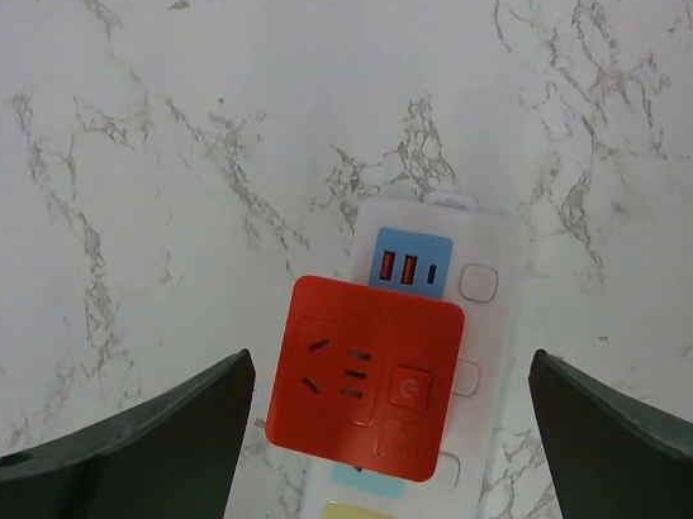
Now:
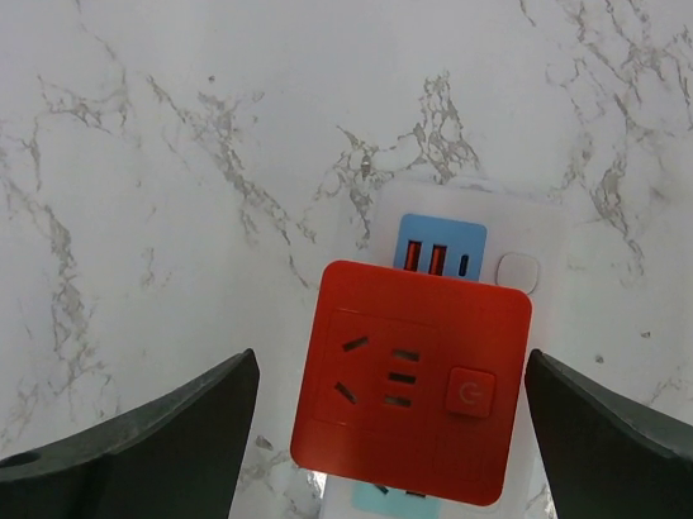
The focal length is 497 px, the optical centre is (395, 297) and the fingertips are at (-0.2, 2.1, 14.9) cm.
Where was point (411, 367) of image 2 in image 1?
[364, 366]
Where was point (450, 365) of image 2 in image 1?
[394, 365]
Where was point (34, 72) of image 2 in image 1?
[71, 95]
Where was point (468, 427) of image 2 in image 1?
[407, 417]
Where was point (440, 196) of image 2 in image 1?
[413, 212]
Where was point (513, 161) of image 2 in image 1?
[487, 177]
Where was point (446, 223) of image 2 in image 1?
[417, 236]
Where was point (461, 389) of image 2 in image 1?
[402, 385]
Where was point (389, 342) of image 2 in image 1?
[346, 344]
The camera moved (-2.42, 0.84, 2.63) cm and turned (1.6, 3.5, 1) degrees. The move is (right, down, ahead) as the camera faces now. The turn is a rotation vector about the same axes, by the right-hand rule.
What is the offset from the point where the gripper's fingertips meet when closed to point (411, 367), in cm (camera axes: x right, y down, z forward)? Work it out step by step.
In image 1: (364, 366)
Lens distortion: small
Without the rotation = (364, 366) rotated by (-1.6, -3.5, -1) degrees = (335, 381)
Disparity in x = 335 - 411 = -76 px
Pixels from centre = 335 - 395 = -60 px
Depth = (focal length · move right - pixels from centre · move ahead) / disparity = (497 · (-2.42) - (-60) · 2.63) / (-76) = (-1202.74 - (-157.8)) / (-76) = -1044.94 / (-76) = 13.7 cm
Right of the camera = (x - centre x) · depth / focal length = (411 - 395) · 13.7 / 497 = 0.4 cm
Down from the camera = (y - centre y) · depth / focal length = (367 - 297) · 13.7 / 497 = 1.9 cm
Offset = (right, down, depth) - fingertips = (0.4, 1.9, 13.7) - (-0.2, 2.1, 14.9) = (0.6, -0.2, -1.2) cm
Would the fingertips close on that exact spot? yes
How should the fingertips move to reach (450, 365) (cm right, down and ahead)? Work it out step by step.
In image 1: (394, 365)
Lens distortion: small
Without the rotation = (394, 365) rotated by (-1.6, -3.5, -1) degrees = (365, 380)
Disparity in x = 365 - 450 = -85 px
Pixels from centre = 365 - 395 = -30 px
Depth = (focal length · move right - pixels from centre · move ahead) / disparity = (497 · (-2.42) - (-30) · 2.63) / (-85) = (-1202.74 - (-78.9)) / (-85) = -1123.84 / (-85) = 13.2 cm
Right of the camera = (x - centre x) · depth / focal length = (450 - 395) · 13.2 / 497 = 1.5 cm
Down from the camera = (y - centre y) · depth / focal length = (365 - 297) · 13.2 / 497 = 1.8 cm
Offset = (right, down, depth) - fingertips = (1.5, 1.8, 13.2) - (-0.2, 2.1, 14.9) = (1.7, -0.3, -1.7) cm
Would the fingertips close on that exact spot? maybe
